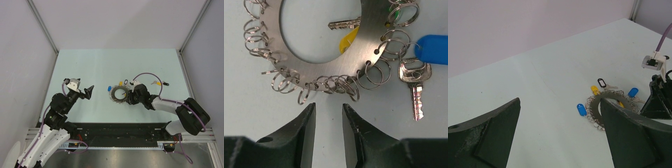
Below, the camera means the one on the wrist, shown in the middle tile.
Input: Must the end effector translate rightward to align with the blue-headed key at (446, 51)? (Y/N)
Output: Y
